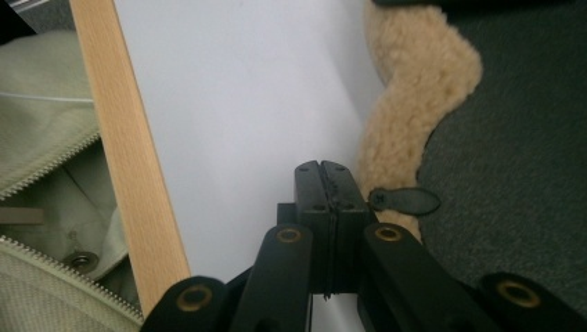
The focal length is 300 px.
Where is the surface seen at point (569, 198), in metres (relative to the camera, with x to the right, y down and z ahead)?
(0.089, 0.011, 0.096)

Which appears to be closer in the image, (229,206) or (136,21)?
(229,206)

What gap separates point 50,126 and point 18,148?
2.4 centimetres

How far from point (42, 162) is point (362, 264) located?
180 mm

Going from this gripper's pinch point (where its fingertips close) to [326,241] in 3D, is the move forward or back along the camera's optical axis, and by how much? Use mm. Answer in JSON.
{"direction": "back", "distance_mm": 35}

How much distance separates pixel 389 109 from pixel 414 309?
0.241 ft

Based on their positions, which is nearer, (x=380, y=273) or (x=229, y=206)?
(x=380, y=273)

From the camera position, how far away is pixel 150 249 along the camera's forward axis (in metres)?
0.135

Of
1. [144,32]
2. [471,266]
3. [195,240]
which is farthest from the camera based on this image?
[144,32]

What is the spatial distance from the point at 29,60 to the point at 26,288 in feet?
0.615

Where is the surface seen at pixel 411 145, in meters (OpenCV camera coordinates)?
(0.041, -0.007, 0.104)

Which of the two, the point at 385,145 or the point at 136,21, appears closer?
the point at 385,145

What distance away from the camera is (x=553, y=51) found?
0.423ft

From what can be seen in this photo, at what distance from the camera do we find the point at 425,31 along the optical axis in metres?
0.111

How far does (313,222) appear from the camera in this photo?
3.04 inches

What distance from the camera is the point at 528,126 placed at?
0.124 m

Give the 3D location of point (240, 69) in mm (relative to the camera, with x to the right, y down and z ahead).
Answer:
(-25, -45, 141)

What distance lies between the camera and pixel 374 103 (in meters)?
0.116

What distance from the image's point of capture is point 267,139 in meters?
0.134

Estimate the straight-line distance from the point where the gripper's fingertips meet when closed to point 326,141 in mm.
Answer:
18

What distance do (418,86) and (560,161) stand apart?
52 mm

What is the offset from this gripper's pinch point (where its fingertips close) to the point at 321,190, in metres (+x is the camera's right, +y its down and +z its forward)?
(-0.001, 0.000, -0.026)

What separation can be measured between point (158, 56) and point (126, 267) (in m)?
0.110

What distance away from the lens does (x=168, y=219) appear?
0.135m

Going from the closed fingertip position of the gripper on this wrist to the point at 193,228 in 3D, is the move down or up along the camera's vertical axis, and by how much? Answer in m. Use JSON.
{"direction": "down", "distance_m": 0.020}

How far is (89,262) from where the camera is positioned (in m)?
0.160

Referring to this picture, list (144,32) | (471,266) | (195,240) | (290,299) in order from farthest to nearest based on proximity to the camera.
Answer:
(144,32)
(195,240)
(471,266)
(290,299)
